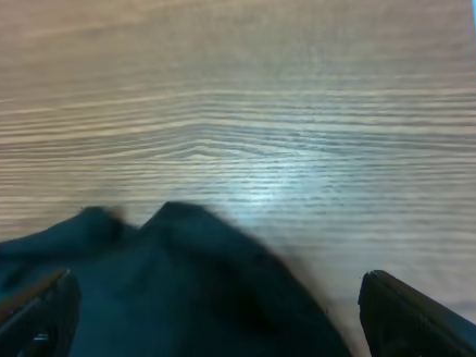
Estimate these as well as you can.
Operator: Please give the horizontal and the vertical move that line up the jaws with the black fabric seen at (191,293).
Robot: 0.6 in to the left, then 3.1 in down
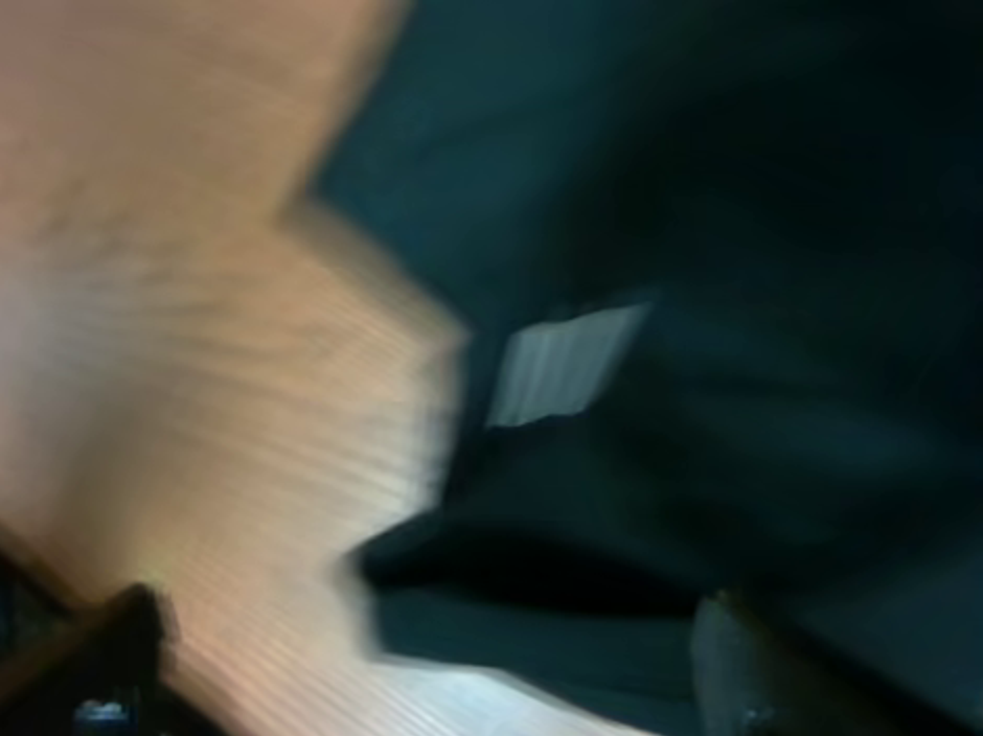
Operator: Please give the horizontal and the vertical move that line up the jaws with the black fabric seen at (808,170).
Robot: 3.6 in to the right, then 1.9 in up
